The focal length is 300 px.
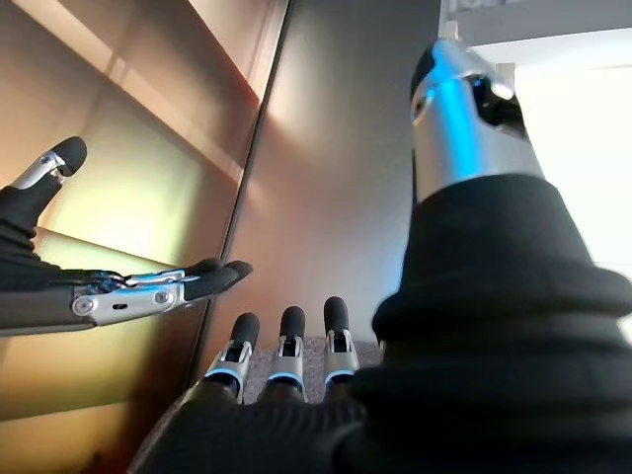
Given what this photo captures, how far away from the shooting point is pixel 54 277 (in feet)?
0.44

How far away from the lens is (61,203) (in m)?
0.69

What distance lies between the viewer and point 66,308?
0.14 meters

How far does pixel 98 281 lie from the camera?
0.14 m

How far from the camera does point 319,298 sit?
3.372 ft

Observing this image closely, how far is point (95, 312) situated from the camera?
140 mm

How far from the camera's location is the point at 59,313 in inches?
5.28
